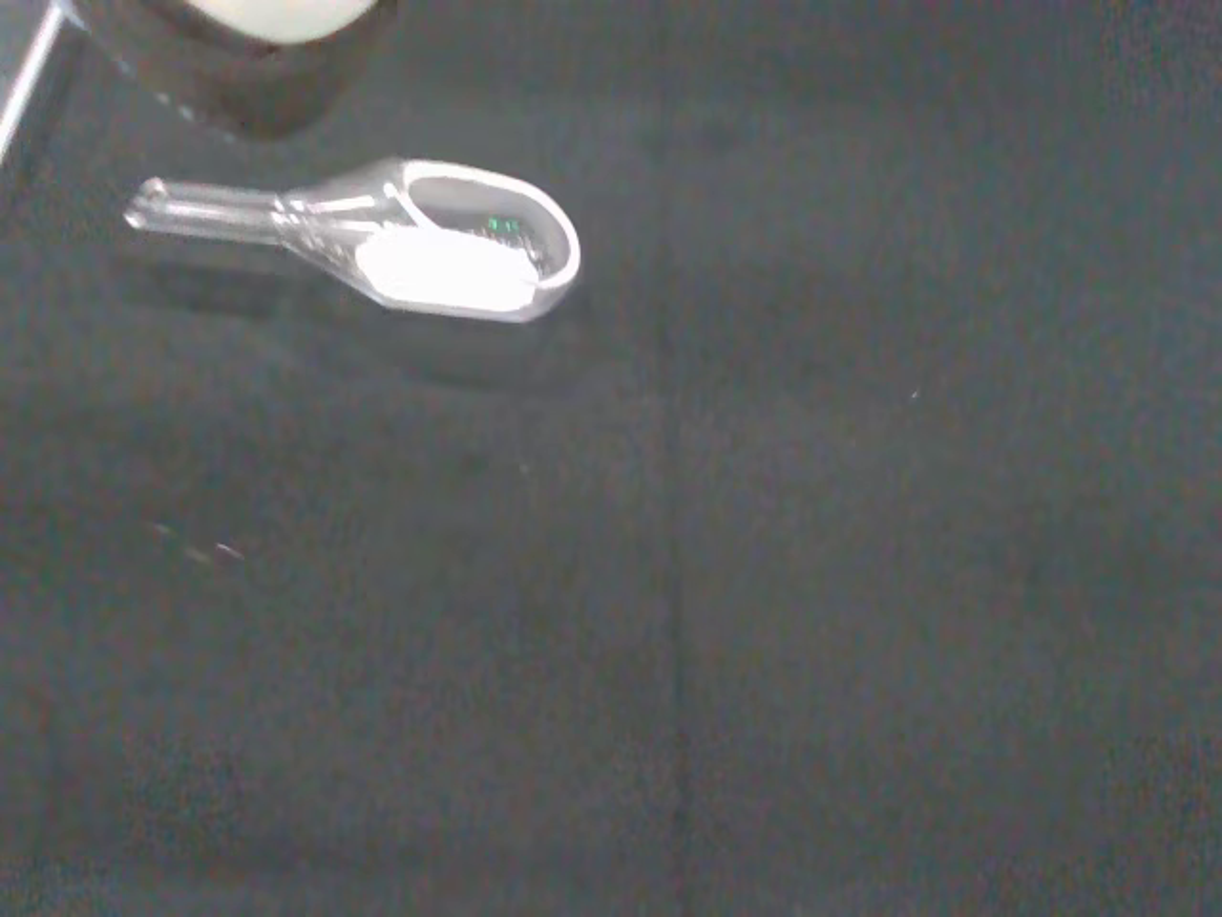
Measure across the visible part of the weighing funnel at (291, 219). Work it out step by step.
Physical size ≈ 11.0 cm
Endpoints: (130, 199), (581, 256)
Size in pixels = sqrt((581 - 130)^2 + (256 - 199)^2) = 455 px
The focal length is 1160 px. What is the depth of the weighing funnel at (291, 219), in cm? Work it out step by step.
Distance = focal length * physical size / size in pixels = 1160 * 11.0 / 455 = 28.0 cm
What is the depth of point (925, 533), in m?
0.28
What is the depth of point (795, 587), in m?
0.27
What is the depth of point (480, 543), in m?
0.26
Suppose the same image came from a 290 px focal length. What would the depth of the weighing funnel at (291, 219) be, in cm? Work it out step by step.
Distance = focal length * physical size / size in pixels = 290 * 11.0 / 455 = 7.0 cm
